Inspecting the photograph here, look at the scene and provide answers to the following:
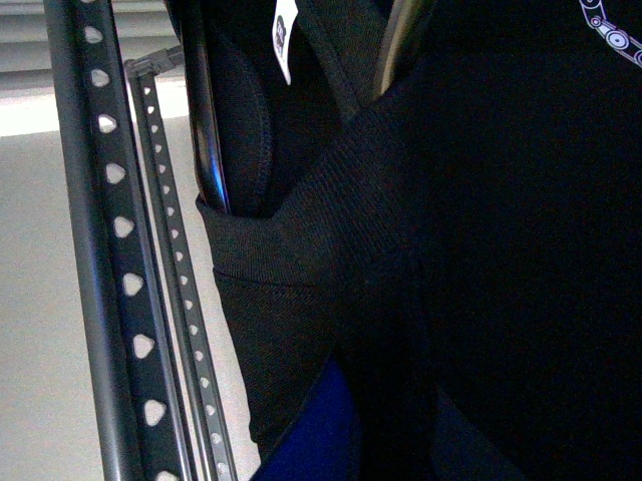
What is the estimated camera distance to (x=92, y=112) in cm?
35.8

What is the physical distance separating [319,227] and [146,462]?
0.30 meters

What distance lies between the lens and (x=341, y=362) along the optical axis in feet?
0.23

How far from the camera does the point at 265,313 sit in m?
0.11

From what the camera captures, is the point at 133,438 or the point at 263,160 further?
the point at 133,438

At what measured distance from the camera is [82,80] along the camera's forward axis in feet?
1.19

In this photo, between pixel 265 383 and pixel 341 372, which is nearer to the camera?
pixel 341 372

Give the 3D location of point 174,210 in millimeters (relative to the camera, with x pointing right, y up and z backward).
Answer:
(-318, 77, -866)

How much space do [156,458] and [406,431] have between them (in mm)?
297

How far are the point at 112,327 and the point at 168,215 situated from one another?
0.60m

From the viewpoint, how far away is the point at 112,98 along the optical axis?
37.0 cm

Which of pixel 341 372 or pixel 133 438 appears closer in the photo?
pixel 341 372

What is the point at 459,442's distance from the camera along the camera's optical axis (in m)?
0.06

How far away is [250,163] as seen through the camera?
14.5cm

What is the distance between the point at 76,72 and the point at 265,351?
369mm

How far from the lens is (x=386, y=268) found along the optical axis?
6.8cm

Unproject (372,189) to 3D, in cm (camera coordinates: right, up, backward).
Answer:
(0.9, 1.0, -6.9)

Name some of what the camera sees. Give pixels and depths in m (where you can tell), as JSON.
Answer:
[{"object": "rail", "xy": [95, 251], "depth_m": 0.317}, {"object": "clothes", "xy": [480, 251]}]
